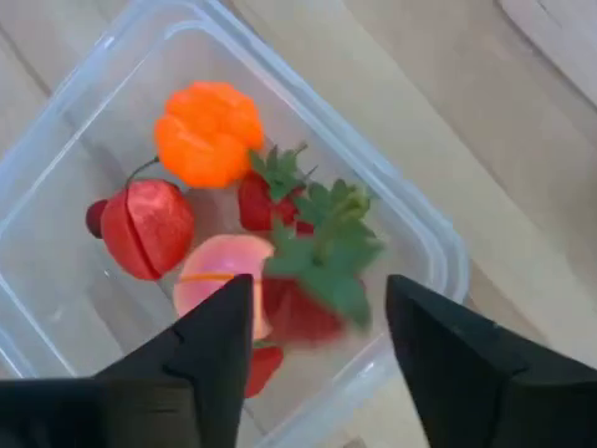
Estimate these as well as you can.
Prompt: If you use the red fruit seen at column 148, row 217 as a reference, is the strawberry seen at column 270, row 187 on the left or the right in the photo?
Response: right

Prompt: Is the red fruit seen at column 148, row 217 too wide to fit between the fingers when they open to 0.095 m?
Response: no

